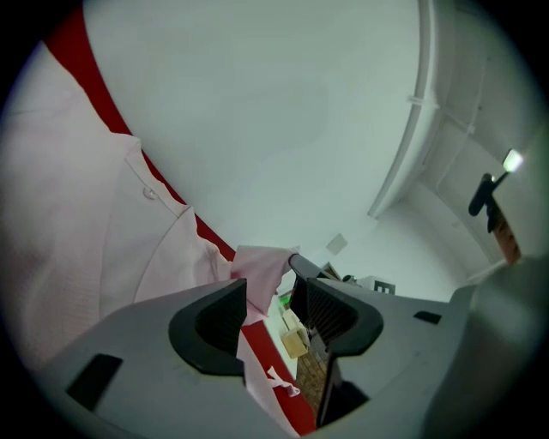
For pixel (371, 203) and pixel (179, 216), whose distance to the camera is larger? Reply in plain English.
Between pixel (371, 203) and pixel (179, 216), the object deeper in the scene is pixel (371, 203).
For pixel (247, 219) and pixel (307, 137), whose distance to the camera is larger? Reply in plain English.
Between pixel (247, 219) and pixel (307, 137), the object deeper in the scene is pixel (247, 219).
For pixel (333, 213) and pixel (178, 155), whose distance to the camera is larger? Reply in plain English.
Between pixel (333, 213) and pixel (178, 155), the object deeper in the scene is pixel (333, 213).
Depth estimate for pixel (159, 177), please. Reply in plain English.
Pixel (159, 177) sits 24.4cm from the camera.
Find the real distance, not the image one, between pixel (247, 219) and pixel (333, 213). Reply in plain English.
A string stretched from pixel (247, 219) to pixel (333, 213) would measure 63.2cm.
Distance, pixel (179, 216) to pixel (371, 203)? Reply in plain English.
Measured in 3D, the distance from pixel (179, 216) to pixel (371, 203) is 156.4cm.
